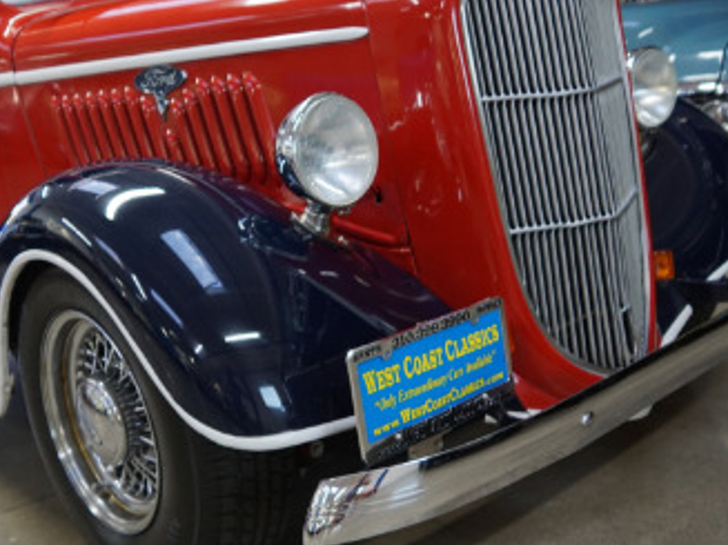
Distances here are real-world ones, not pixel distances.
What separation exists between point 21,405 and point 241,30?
1865 millimetres

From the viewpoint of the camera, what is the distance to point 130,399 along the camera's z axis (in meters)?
1.92

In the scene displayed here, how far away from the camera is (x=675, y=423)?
2642 millimetres

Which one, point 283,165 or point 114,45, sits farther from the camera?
point 114,45

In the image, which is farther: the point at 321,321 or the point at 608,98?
the point at 608,98

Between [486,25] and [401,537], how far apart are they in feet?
3.76

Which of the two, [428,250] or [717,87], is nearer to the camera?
[428,250]

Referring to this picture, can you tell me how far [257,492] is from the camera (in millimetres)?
1730

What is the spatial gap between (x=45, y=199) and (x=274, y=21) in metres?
0.63

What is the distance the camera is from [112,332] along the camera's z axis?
69.7 inches

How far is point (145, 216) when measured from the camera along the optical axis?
1750mm

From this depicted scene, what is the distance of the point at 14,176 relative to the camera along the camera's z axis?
2608mm

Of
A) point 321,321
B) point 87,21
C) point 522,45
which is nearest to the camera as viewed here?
point 321,321

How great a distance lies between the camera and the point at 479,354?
1.72 m

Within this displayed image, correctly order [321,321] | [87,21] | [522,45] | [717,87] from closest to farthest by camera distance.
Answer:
[321,321], [522,45], [87,21], [717,87]

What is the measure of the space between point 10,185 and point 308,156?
4.24 feet

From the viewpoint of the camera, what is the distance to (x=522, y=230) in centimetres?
195

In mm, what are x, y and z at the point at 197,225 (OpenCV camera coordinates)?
(-315, -88, 1731)

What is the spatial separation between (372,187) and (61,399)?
0.86 meters

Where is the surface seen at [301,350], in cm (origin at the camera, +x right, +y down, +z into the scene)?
(-11, 13, 160)

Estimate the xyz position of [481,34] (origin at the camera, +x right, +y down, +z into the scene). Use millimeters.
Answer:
(232, -473, 1867)

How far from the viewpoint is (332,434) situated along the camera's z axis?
1.64 m

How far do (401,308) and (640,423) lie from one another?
1172mm
